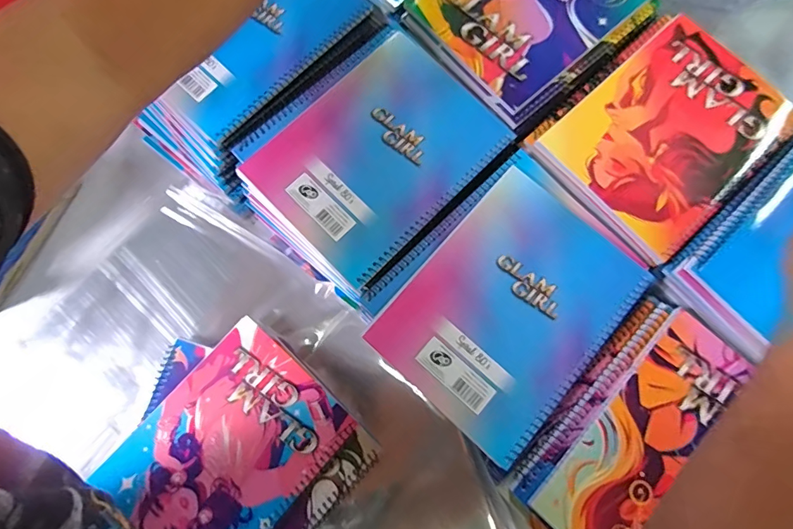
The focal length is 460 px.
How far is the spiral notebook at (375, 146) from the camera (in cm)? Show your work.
Edges: (447, 70), (285, 238)
Physical span ≈ 20.2 cm
Span in pixels = √((447 - 285)² + (238 - 70)²) = 233 px
Depth = focal length · physical span / span in pixels = 460 · 20.2 / 233 = 39.9 cm
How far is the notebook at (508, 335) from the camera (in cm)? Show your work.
Edges: (583, 220), (435, 408)
Physical span ≈ 19.1 cm
Span in pixels = √((583 - 435)² + (408 - 220)²) = 239 px
Depth = focal length · physical span / span in pixels = 460 · 19.1 / 239 = 36.8 cm
